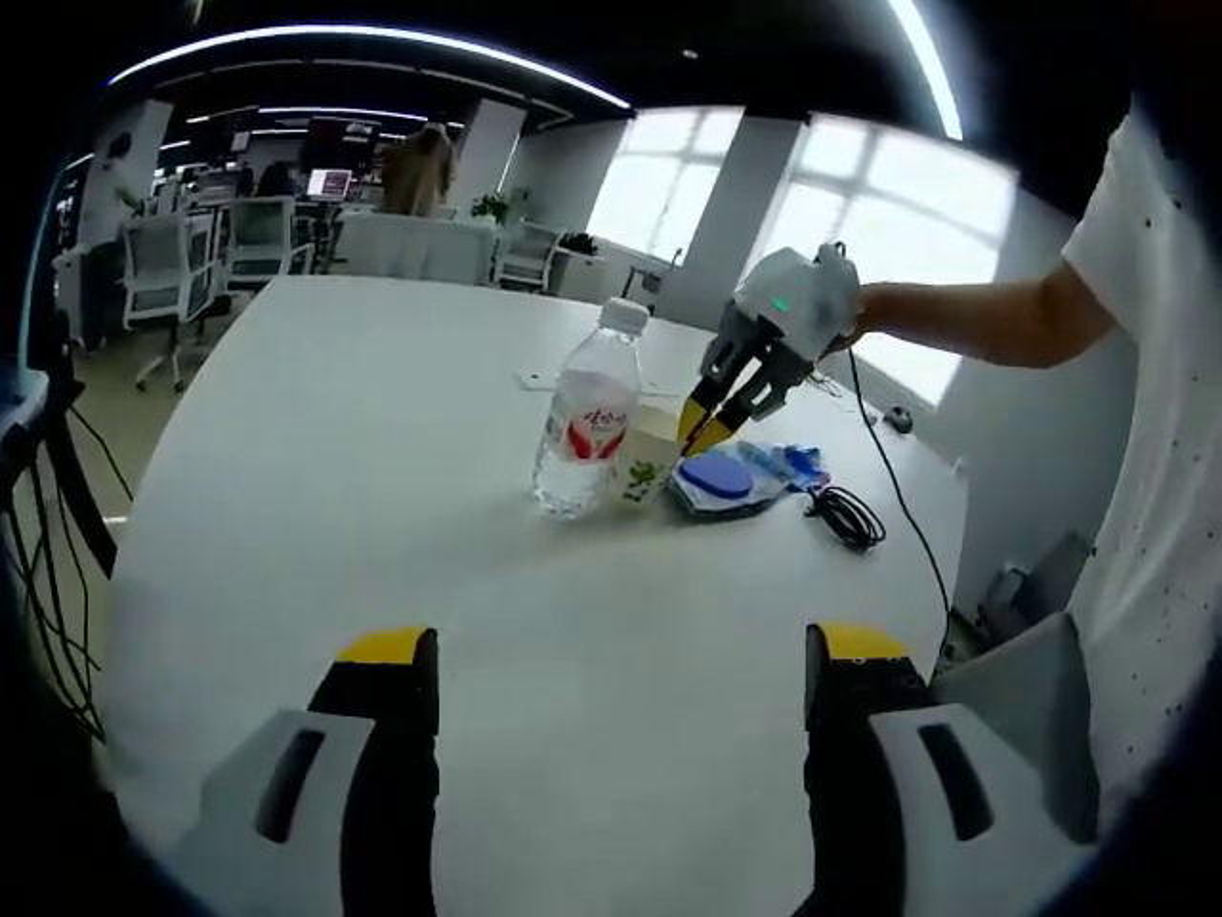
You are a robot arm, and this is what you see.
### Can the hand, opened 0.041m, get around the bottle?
no

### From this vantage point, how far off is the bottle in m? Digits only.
0.269

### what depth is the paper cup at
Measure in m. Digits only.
0.327

